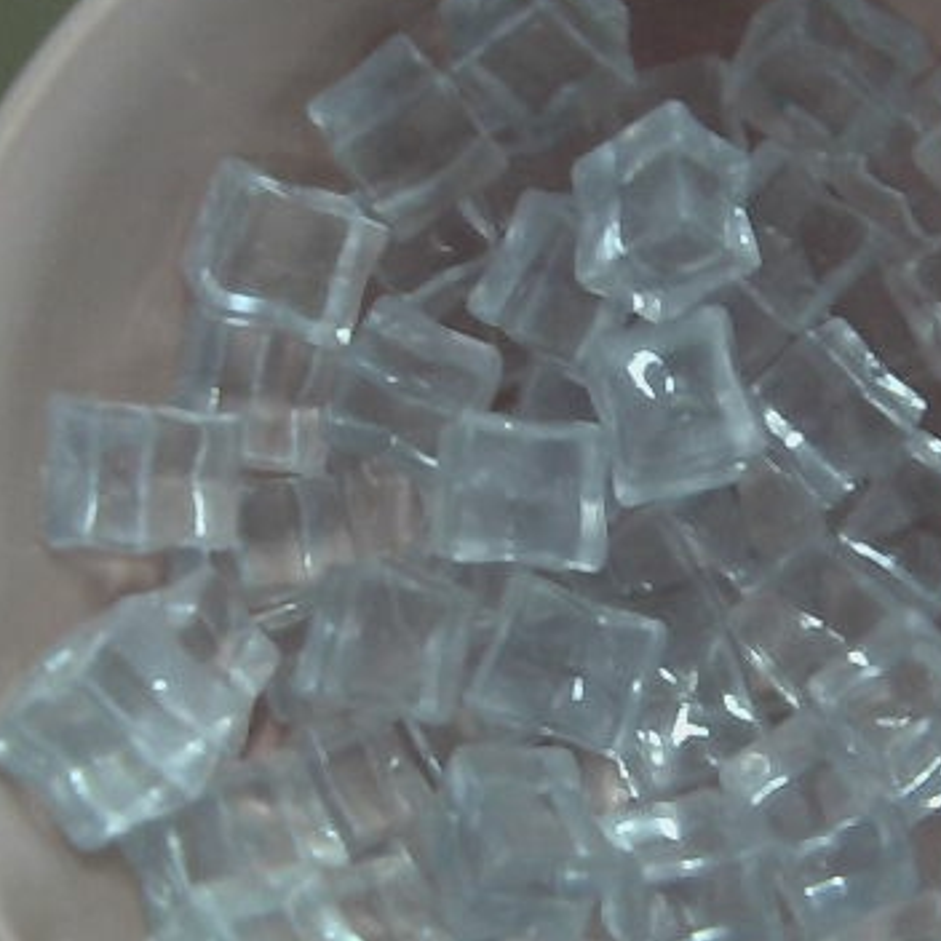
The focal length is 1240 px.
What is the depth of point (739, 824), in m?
0.189
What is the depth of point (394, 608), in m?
0.197
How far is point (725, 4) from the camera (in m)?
0.197
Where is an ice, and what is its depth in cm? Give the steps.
Position in the image: (279, 257)
Edge pixels: (195, 224), (364, 284)
Span in the image = √((364 − 195)² + (284 − 224)²) = 179 px
Actual span ≈ 2.7 cm
Depth = focal length × actual span / span in the image = 1240 × 2.7 / 179 = 18.7 cm
